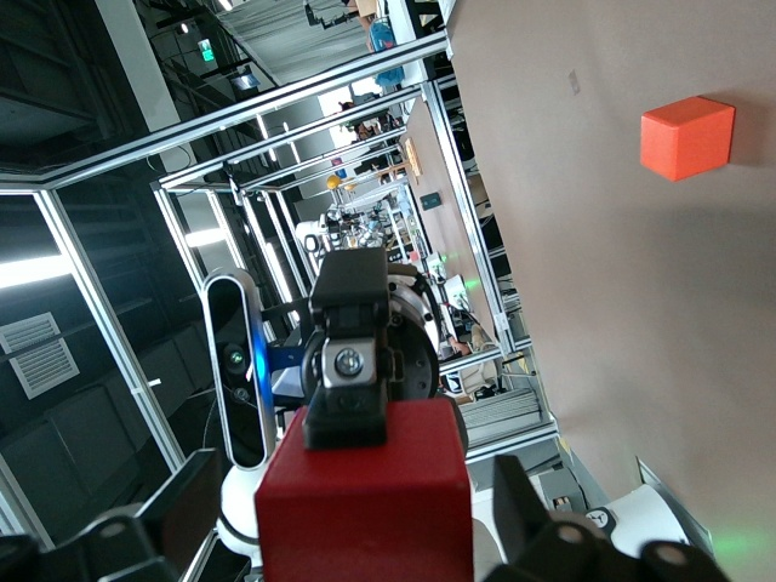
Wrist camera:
Operator: Along the horizontal axis of the image, is the orange cube @ (x=688, y=132) left or right of the red block @ (x=370, y=514)?
Robot: right
Operator: To get the orange cube @ (x=688, y=132) to the red block @ (x=370, y=514), which way does it have to go in the frame: down or up?
Robot: down
Operator: What is the depth of the orange cube @ (x=688, y=132) relative to the red block @ (x=370, y=514), as seen from the camera: closer or farther?
Robot: farther
